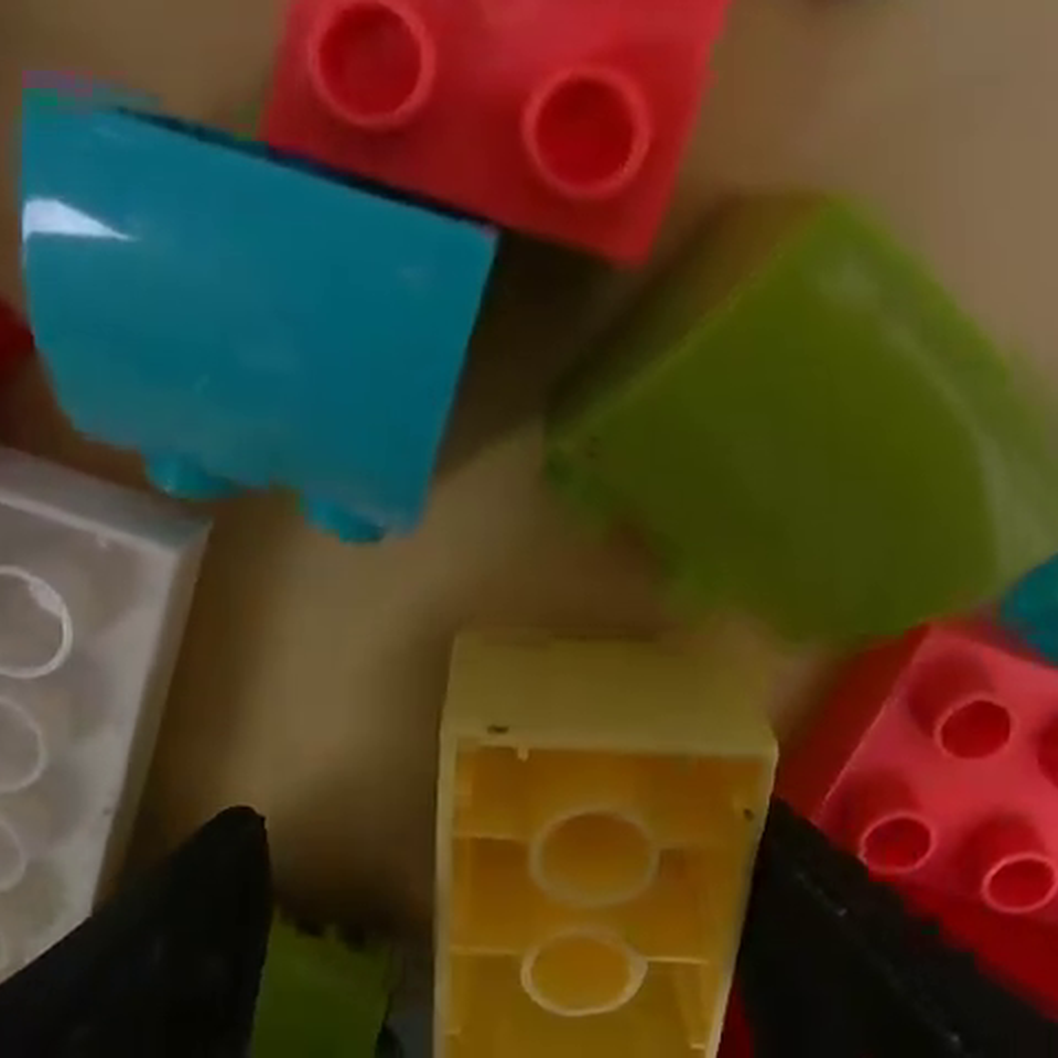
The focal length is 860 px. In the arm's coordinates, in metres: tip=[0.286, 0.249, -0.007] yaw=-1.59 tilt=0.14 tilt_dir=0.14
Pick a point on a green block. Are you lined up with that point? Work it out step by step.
Green block: at (834, 441)
Spot straight below the gripper: (503, 849)
Gap right in the image ≈ 0.026 m
Gap up in the image ≈ 0.050 m
Image right, in the arm's axes = (cos(yaw), sin(yaw)) = (cos(-1.59), sin(-1.59)) = (-0.019, -1.000)
Image up, in the arm's axes = (-sin(yaw), cos(yaw)) = (1.000, -0.019)
Move = gap right · image right + gap up · image up = 0.026 · (-0.019, -1.000) + 0.050 · (1.000, -0.019) = (0.050, -0.027) m
New position = tip + move = (0.286, 0.249) + (0.050, -0.027) = (0.336, 0.222) m
Length of the move = √(0.050² + (-0.027)²) = 0.057 m
Lined up (within 0.02 m)? 0.057 ≥ 0.02, so no
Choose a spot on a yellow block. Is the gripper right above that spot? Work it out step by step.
Yellow block: at (594, 730)
Spot straight below the gripper: (503, 849)
Gap right in the image ≈ 0.010 m
Gap up in the image ≈ 0.019 m
Image right, in the arm's axes = (cos(yaw), sin(yaw)) = (cos(-1.59), sin(-1.59)) = (-0.019, -1.000)
Image up, in the arm's axes = (-sin(yaw), cos(yaw)) = (1.000, -0.019)
Move = gap right · image right + gap up · image up = 0.010 · (-0.019, -1.000) + 0.019 · (1.000, -0.019) = (0.019, -0.010) m
New position = tip + move = (0.286, 0.249) + (0.019, -0.010) = (0.305, 0.239) m
Length of the move = √(0.019² + (-0.010)²) = 0.021 m
Lined up (within 0.02 m)? 0.021 ≥ 0.02, so no
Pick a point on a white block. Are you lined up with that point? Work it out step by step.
White block: at (7, 682)
Spot straight below the gripper: (503, 849)
Gap right in the image ≈ -0.054 m
Gap up in the image ≈ 0.019 m
Image right, in the arm's axes = (cos(yaw), sin(yaw)) = (cos(-1.59), sin(-1.59)) = (-0.019, -1.000)
Image up, in the arm's axes = (-sin(yaw), cos(yaw)) = (1.000, -0.019)
Move = gap right · image right + gap up · image up = -0.054 · (-0.019, -1.000) + 0.019 · (1.000, -0.019) = (0.020, 0.054) m
New position = tip + move = (0.286, 0.249) + (0.020, 0.054) = (0.306, 0.303) m
Length of the move = √(0.020² + 0.054²) = 0.058 m
Lined up (within 0.02 m)? 0.058 ≥ 0.02, so no
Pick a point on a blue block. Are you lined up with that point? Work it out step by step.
Blue block: at (250, 309)
Spot straight below the gripper: (503, 849)
Gap right in the image ≈ -0.017 m
Gap up in the image ≈ 0.060 m
Image right, in the arm's axes = (cos(yaw), sin(yaw)) = (cos(-1.59), sin(-1.59)) = (-0.019, -1.000)
Image up, in the arm's axes = (-sin(yaw), cos(yaw)) = (1.000, -0.019)
Move = gap right · image right + gap up · image up = -0.017 · (-0.019, -1.000) + 0.060 · (1.000, -0.019) = (0.060, 0.016) m
New position = tip + move = (0.286, 0.249) + (0.060, 0.016) = (0.346, 0.265) m
Length of the move = √(0.060² + 0.016²) = 0.062 m
Lined up (within 0.02 m)? 0.062 ≥ 0.02, so no
